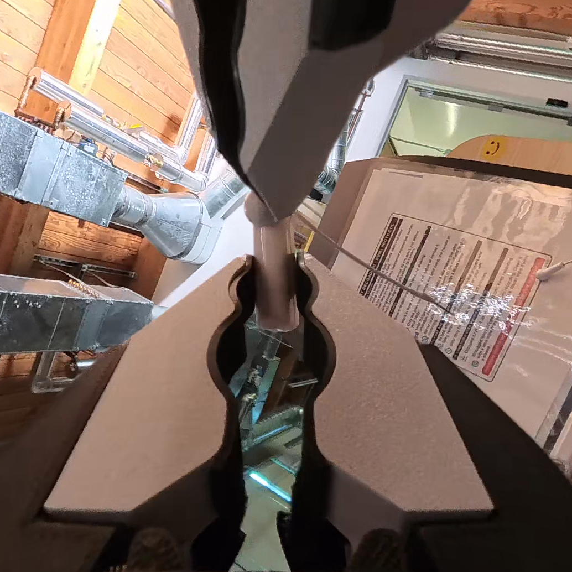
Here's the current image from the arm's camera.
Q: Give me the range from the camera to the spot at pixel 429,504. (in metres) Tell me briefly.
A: The depth of the spot at pixel 429,504 is 0.064 m.
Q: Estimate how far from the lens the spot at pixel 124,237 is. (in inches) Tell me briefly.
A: The distance from the camera to the spot at pixel 124,237 is 133.2 in.
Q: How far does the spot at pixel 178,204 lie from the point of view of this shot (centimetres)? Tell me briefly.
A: Looking through the camera, the spot at pixel 178,204 is about 284.8 cm away.
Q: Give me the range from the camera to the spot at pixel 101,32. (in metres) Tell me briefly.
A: The camera sees the spot at pixel 101,32 at a depth of 2.325 m.
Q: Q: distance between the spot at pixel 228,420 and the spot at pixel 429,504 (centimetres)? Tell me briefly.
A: Between the spot at pixel 228,420 and the spot at pixel 429,504, the distance is 3.4 cm.
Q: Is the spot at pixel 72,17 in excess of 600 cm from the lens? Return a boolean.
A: false
